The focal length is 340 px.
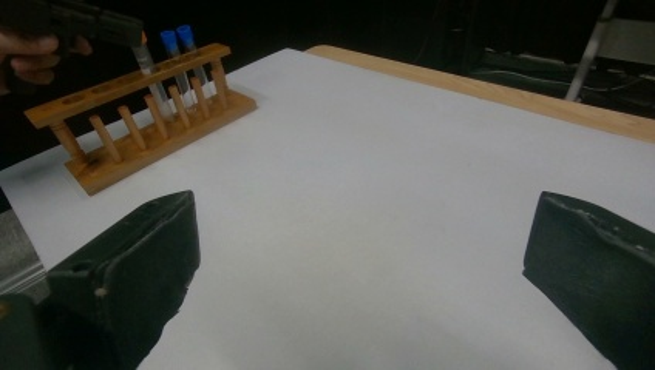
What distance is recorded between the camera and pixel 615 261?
0.065m

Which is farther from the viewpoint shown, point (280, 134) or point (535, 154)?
point (280, 134)

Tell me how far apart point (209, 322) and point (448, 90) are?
1.412 feet

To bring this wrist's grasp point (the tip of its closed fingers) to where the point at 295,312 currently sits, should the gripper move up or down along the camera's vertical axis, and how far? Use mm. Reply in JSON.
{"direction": "down", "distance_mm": 88}

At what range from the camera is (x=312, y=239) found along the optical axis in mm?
299

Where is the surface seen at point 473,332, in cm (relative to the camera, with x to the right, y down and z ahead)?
(9.9, 10.0, 22.6)

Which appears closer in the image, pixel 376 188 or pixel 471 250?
pixel 471 250

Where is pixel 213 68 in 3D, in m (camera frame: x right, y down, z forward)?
(-0.153, -0.157, 0.453)

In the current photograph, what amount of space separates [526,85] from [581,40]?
0.395 meters

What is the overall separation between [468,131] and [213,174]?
1.003ft

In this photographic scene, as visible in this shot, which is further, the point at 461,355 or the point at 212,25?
the point at 212,25

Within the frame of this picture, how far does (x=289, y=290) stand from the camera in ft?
0.859

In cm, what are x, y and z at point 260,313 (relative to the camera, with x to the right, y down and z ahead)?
(-4.9, 9.6, 24.9)

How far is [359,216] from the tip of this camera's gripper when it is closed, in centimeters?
20.5

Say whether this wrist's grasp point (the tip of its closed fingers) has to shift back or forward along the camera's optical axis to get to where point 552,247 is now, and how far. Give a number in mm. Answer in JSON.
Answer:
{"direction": "back", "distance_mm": 32}

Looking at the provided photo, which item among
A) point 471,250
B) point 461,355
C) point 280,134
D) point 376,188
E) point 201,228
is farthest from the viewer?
point 280,134

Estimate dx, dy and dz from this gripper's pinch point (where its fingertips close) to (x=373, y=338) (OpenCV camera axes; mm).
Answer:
(23, 99, 116)

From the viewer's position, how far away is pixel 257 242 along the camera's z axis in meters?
0.302

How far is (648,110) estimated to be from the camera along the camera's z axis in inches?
57.60

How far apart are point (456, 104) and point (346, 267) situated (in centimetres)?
30.0

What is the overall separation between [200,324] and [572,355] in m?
0.250

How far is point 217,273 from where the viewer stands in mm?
279

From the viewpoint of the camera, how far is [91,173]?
377 millimetres

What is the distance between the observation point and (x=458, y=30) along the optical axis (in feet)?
5.180

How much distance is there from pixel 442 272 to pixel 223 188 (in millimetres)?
235

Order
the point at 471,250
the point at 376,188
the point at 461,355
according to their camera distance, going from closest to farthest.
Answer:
the point at 461,355 < the point at 471,250 < the point at 376,188

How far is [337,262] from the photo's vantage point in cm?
27.8
